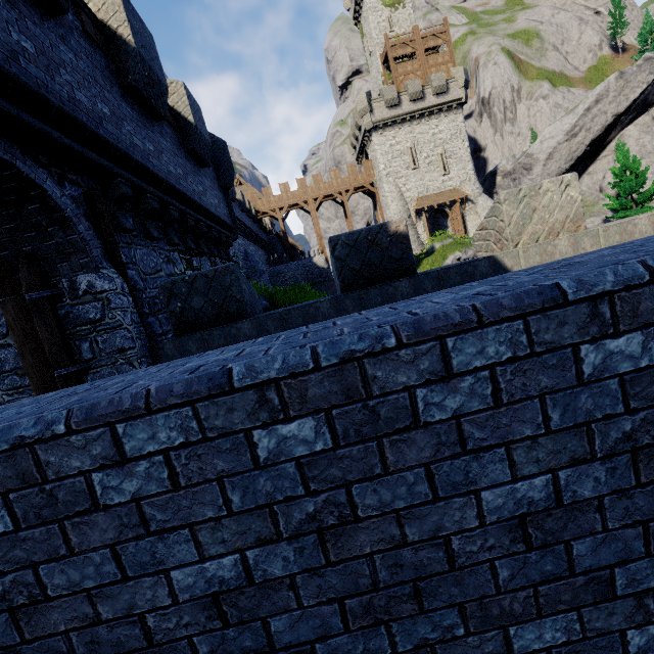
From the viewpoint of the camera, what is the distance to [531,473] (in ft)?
4.99

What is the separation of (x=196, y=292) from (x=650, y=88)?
4901cm

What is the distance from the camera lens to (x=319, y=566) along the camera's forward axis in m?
1.55

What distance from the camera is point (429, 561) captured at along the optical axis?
1.56 m

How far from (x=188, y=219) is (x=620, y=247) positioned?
8.87 metres

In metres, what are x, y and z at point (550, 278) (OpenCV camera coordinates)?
(1.10, -0.24, 1.61)

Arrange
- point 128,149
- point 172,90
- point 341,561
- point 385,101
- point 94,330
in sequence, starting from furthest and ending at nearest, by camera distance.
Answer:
point 385,101 → point 172,90 → point 128,149 → point 94,330 → point 341,561

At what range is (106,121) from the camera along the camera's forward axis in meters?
5.46

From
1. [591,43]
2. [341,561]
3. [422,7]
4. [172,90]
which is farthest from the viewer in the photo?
[422,7]

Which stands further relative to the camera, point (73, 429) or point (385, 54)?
point (385, 54)

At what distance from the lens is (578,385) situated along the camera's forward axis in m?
1.47

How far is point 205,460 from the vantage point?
4.85 ft

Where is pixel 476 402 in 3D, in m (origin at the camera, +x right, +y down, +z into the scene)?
(0.67, 0.34, 1.47)

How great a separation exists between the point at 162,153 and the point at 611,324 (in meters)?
8.93

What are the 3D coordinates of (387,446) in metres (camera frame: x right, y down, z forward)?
(0.28, 0.54, 1.49)

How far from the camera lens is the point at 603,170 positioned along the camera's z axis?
36.1 meters

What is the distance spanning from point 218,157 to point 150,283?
27.3 feet

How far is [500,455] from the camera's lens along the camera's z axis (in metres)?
1.51

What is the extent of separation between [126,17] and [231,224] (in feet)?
22.0

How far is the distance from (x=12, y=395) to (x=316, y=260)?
34738mm

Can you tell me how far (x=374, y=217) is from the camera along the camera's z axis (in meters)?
44.0

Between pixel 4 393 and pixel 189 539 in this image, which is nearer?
pixel 189 539

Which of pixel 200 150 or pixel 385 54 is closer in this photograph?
pixel 200 150
